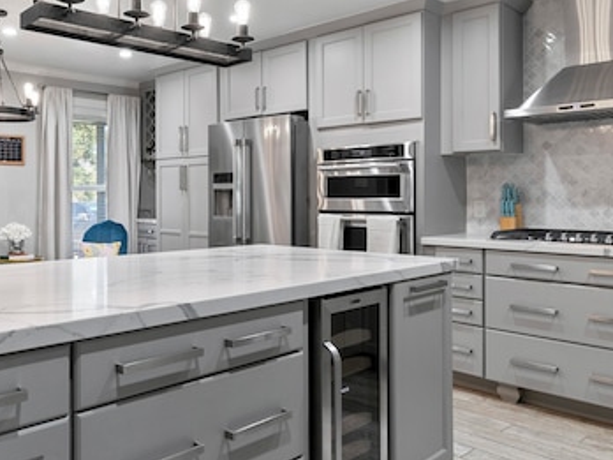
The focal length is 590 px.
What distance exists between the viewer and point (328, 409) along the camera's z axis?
187cm

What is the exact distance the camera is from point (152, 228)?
624 cm

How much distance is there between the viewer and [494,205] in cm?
444

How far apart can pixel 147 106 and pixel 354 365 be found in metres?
5.13

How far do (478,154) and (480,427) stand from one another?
190 cm

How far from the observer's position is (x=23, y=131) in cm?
542

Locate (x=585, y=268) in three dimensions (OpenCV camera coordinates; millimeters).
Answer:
(1441, 198, 3455)

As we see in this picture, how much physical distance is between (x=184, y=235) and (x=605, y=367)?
3533 millimetres

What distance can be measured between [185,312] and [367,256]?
4.47 feet

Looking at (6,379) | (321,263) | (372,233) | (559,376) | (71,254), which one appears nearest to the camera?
(6,379)

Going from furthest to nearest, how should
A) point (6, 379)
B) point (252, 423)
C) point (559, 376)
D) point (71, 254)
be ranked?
point (71, 254)
point (559, 376)
point (252, 423)
point (6, 379)

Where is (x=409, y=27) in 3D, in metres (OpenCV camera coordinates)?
(0.67, -1.37, 4.12)

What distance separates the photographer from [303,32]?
15.2 feet

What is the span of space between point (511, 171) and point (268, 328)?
3142 mm

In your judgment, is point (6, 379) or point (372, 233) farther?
point (372, 233)

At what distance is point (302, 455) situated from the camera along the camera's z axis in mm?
1841

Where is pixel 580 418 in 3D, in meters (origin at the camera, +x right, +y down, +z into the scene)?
(1.45, 1.02, 3.59)

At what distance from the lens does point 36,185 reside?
5.51 metres

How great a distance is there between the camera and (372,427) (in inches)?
81.7

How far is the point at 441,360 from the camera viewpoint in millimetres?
2431

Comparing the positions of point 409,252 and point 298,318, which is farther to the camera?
point 409,252

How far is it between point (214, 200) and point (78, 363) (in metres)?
3.99
